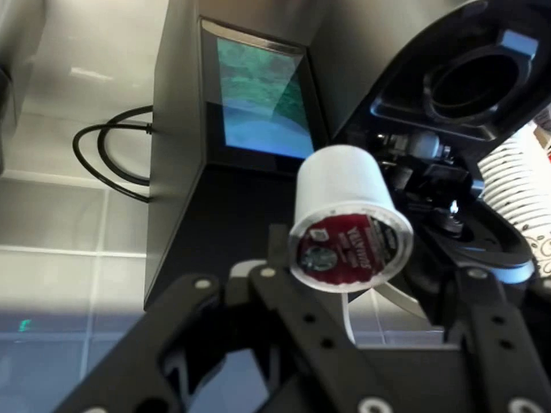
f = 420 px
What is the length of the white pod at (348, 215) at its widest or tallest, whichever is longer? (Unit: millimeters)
60mm.

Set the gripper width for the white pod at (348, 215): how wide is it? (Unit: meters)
0.042m.

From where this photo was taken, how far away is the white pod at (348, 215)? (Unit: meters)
0.146m.

